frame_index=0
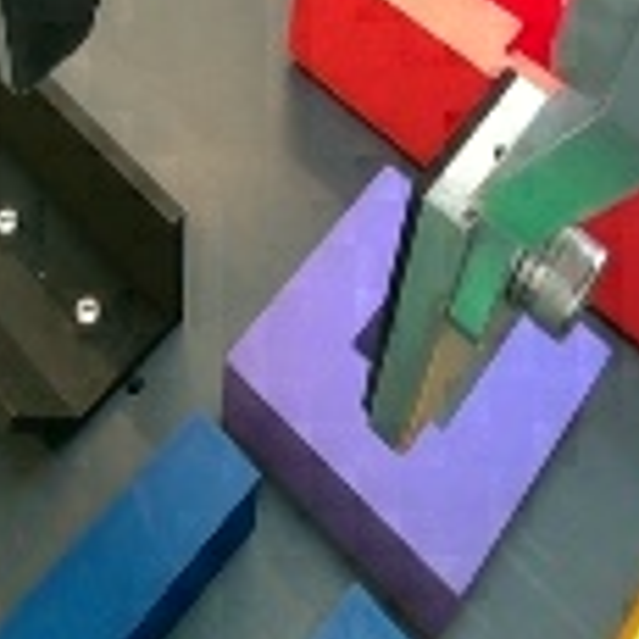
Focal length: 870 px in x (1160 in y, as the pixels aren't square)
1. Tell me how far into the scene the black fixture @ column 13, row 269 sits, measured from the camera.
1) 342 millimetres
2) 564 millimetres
1)
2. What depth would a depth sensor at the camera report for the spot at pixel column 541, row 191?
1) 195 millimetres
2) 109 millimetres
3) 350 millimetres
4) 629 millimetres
2)
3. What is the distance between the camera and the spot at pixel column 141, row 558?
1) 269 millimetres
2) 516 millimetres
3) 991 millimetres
1)
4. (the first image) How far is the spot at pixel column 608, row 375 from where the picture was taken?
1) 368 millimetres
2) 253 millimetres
1)
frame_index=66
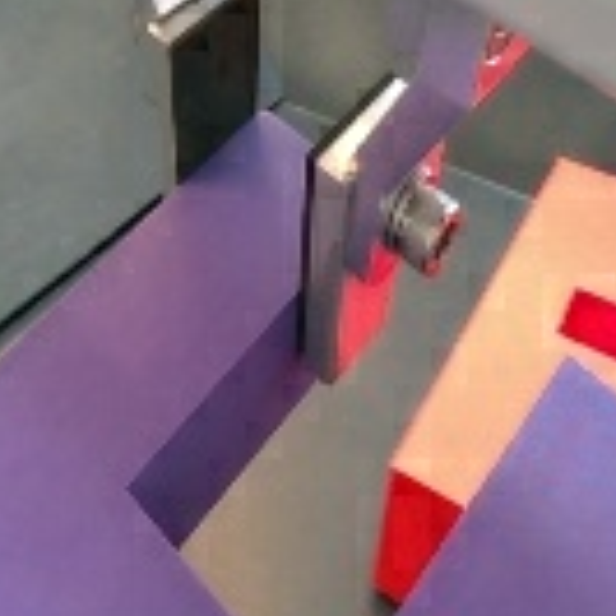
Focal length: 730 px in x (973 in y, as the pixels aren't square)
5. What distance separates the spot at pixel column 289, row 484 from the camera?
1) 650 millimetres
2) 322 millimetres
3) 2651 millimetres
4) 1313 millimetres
2)
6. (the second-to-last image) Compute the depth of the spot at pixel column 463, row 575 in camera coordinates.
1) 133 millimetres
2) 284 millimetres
2)
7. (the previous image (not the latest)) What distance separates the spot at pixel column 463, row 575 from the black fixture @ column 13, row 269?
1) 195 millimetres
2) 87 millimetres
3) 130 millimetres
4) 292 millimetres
1)
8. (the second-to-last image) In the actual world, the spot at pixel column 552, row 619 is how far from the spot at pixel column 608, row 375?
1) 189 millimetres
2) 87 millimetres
2)
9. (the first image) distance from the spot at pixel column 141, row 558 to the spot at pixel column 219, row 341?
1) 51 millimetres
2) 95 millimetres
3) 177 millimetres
2)
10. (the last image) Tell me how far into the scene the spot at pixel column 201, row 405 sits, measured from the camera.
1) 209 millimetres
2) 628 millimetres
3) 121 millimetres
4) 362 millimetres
3)
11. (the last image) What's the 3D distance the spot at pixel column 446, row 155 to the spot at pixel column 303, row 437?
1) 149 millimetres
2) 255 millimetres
2)
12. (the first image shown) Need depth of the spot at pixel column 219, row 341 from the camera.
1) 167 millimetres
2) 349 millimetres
2)
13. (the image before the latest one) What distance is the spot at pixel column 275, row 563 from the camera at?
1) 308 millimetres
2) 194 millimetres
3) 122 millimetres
1)
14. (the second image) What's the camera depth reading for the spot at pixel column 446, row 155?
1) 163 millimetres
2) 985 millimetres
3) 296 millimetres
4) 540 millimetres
4)
